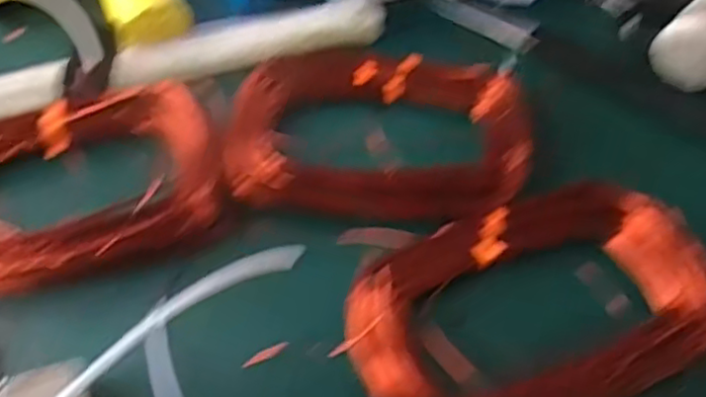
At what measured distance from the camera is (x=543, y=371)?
31.9cm

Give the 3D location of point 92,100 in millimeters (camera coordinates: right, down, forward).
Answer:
(-161, -61, 416)

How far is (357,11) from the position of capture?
0.46m

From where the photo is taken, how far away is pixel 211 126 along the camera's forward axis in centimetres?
38.2

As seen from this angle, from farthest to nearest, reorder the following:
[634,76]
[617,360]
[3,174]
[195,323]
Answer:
[634,76], [3,174], [195,323], [617,360]

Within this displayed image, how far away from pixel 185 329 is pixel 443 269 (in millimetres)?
138

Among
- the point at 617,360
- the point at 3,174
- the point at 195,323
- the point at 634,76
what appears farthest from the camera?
the point at 634,76

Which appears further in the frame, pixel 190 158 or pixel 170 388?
pixel 190 158

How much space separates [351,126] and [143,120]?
12.6cm

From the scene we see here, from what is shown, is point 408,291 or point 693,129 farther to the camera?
point 693,129

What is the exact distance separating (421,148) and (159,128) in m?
0.16

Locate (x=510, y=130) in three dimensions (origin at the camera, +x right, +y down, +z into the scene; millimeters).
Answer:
(91, -39, 390)

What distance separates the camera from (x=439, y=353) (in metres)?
0.33

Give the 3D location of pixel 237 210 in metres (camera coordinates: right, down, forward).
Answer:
(-0.067, 0.007, 0.390)

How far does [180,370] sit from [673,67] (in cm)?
33.5

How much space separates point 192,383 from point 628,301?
21.9 centimetres

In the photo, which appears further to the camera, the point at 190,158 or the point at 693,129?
the point at 693,129

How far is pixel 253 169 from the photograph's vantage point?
0.39m

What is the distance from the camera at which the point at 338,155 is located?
0.41 metres

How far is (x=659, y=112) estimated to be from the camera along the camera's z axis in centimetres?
43.0

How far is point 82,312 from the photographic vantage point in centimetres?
34.9

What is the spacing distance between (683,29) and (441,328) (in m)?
0.24

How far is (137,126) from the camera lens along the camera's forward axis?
0.40 m
